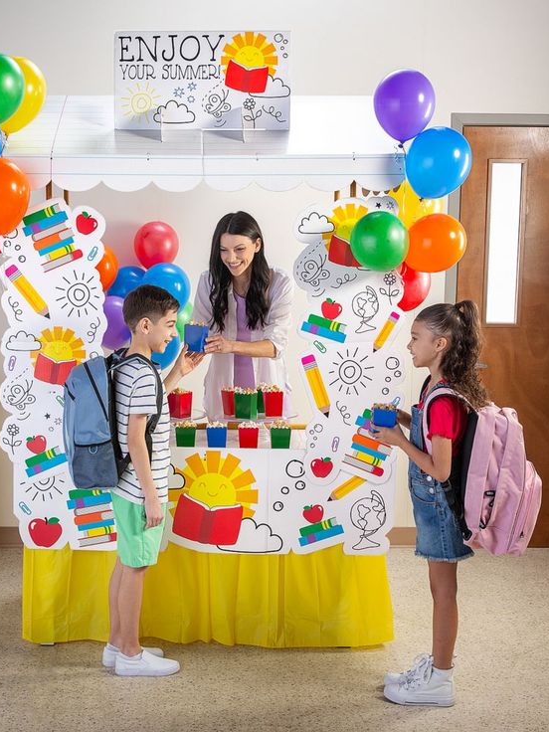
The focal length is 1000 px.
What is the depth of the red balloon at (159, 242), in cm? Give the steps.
Endpoints: (150, 221), (150, 268)
Actual span ≈ 20.3 cm
Apparent span = 268 - 221 = 47 px
Depth = focal length × actual span / apparent span = 1000 × 20.3 / 47 = 431.9 cm
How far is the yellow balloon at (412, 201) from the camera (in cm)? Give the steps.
Endpoints: (399, 218), (445, 198)
Actual span ≈ 18.2 cm
Apparent span = √((445 - 399)² + (218 - 198)²) = 50 px
Depth = focal length × actual span / apparent span = 1000 × 18.2 / 50 = 364.0 cm
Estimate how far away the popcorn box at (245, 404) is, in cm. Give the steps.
Endpoints: (245, 390), (245, 419)
Actual span ≈ 10.7 cm
Apparent span = 419 - 390 = 29 px
Depth = focal length × actual span / apparent span = 1000 × 10.7 / 29 = 369.0 cm
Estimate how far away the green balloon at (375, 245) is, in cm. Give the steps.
Endpoints: (379, 210), (379, 271)
Actual span ≈ 20.0 cm
Apparent span = 271 - 210 = 61 px
Depth = focal length × actual span / apparent span = 1000 × 20.0 / 61 = 327.9 cm
